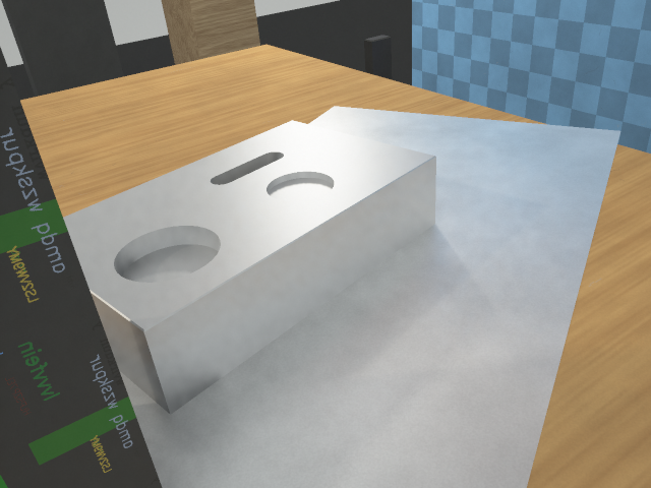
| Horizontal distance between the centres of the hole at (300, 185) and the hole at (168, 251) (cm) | 7.4 |
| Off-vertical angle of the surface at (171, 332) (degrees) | 0 |
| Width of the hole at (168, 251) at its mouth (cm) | 4.3 |
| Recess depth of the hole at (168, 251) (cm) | 1.0 |
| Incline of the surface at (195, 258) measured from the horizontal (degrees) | 0 |
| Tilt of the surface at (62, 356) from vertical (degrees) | 0 |
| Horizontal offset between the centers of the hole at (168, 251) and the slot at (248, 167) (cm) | 8.2 |
